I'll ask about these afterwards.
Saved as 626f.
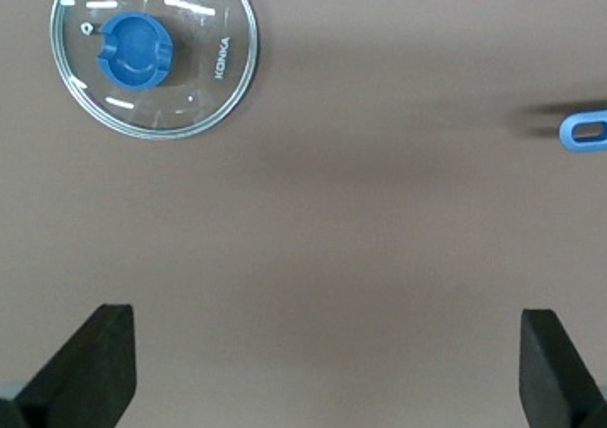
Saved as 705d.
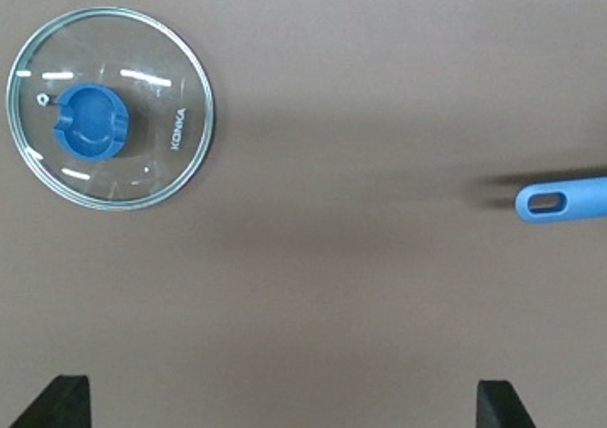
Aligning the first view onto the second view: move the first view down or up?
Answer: down
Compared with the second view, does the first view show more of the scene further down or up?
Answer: down
